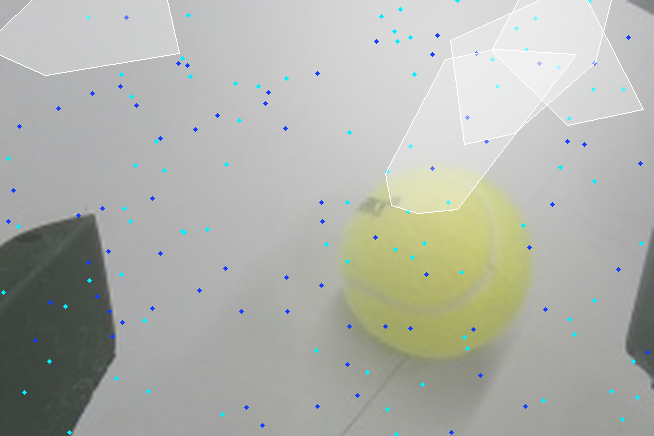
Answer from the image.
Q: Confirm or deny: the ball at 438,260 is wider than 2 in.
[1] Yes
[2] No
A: [1]
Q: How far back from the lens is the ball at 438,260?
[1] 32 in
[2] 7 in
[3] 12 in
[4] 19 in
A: [2]
